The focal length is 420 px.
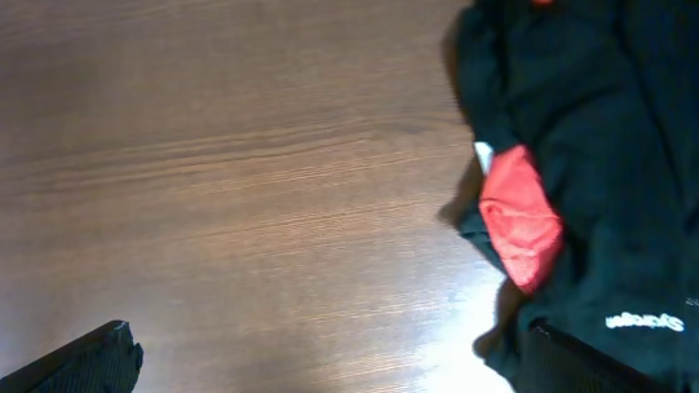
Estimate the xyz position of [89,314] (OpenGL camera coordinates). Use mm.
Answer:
(-276, -126, -430)

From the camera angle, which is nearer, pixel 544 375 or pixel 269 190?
pixel 544 375

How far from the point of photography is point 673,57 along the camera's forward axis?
0.42 meters

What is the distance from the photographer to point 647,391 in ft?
0.22

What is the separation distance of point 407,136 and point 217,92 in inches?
8.16

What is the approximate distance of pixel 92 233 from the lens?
17.00 inches

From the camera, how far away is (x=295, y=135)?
441mm

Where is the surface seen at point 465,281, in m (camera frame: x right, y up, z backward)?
(0.121, -0.088, -0.445)

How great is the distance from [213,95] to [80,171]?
165 millimetres

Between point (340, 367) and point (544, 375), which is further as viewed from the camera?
point (340, 367)

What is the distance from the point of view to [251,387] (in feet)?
1.43

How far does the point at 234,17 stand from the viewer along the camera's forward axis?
441 millimetres

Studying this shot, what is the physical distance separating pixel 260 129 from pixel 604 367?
404 mm

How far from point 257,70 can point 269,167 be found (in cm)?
10.5

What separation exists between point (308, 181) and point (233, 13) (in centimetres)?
19.8

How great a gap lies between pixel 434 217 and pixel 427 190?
0.03m

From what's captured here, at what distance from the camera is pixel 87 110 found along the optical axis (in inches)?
17.09

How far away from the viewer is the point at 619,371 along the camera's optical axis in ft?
0.24

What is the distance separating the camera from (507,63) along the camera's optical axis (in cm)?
41.6

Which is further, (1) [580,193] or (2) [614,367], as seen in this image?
(1) [580,193]

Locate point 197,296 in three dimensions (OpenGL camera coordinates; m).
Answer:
(-0.161, -0.105, -0.435)
